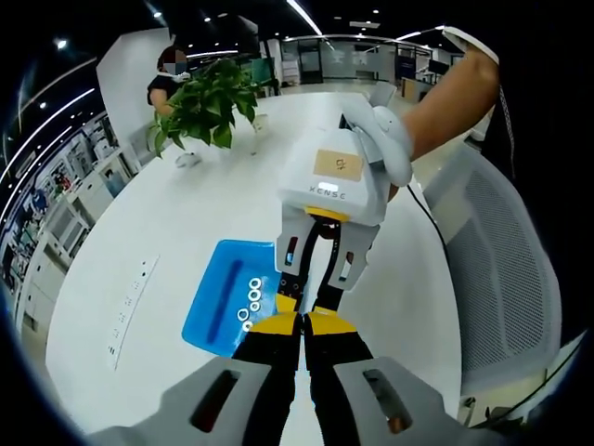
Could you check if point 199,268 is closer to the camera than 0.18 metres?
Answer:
Nope.
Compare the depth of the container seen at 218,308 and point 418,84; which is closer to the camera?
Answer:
The container seen at 218,308.
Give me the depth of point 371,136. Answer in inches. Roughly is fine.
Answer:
Roughly 4 inches.
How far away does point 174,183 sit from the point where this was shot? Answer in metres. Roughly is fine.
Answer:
Roughly 0.56 metres.
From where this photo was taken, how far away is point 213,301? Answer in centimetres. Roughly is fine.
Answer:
Roughly 26 centimetres.
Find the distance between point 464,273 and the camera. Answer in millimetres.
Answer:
Roughly 263 millimetres.
